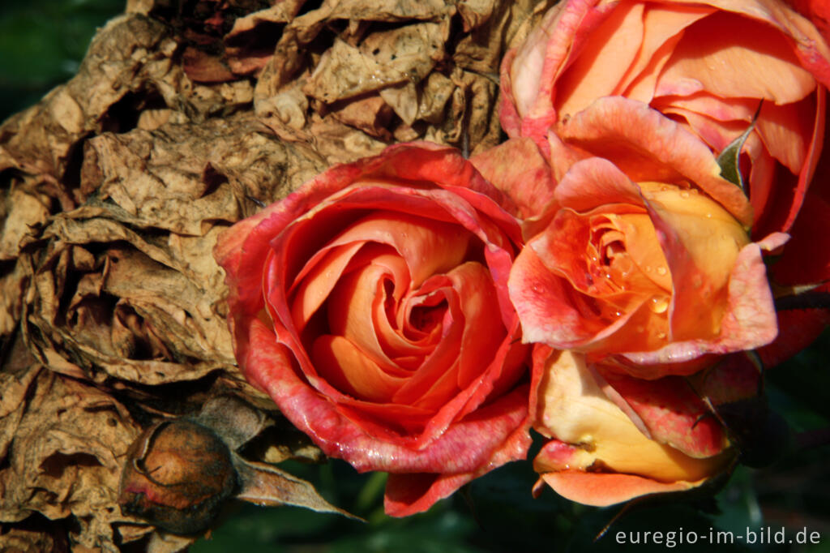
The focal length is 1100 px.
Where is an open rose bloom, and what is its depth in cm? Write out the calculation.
Pixel: (387, 318)
Edges: (327, 171), (455, 487)
Size in pixels = √((455 − 327)² + (487 − 171)²) = 341 px
Real size ≈ 6.6 cm
Depth = focal length × real size ÷ size in pixels = 1100 × 6.6 ÷ 341 = 21.3 cm
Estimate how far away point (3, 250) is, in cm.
25.8
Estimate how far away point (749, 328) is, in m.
0.184
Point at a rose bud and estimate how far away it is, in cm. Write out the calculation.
Pixel: (207, 471)
Edges: (122, 473), (354, 517)
Size in pixels = √((354 − 122)² + (517 − 473)²) = 236 px
Real size ≈ 5.0 cm
Depth = focal length × real size ÷ size in pixels = 1100 × 5.0 ÷ 236 = 23.3 cm
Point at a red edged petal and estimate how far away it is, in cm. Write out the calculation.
Pixel: (652, 149)
Edges: (579, 113), (750, 206)
Size in pixels = √((750 − 579)² + (206 − 113)²) = 195 px
Real size ≈ 3.5 cm
Depth = focal length × real size ÷ size in pixels = 1100 × 3.5 ÷ 195 = 19.7 cm
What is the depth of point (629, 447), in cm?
21.1
